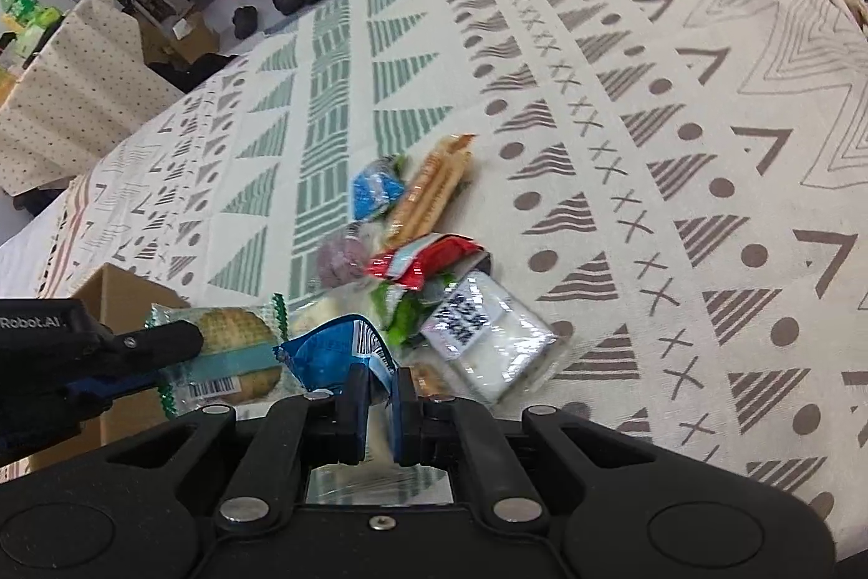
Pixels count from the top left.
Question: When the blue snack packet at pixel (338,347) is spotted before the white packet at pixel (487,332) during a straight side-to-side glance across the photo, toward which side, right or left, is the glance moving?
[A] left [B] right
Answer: [B]

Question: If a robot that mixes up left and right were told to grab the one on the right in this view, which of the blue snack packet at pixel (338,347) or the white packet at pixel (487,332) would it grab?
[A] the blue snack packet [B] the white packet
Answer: [A]

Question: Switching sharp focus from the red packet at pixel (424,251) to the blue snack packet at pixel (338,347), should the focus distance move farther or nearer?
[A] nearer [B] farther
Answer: [A]

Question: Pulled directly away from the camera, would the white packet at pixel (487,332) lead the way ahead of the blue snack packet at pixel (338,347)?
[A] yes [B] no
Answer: [A]

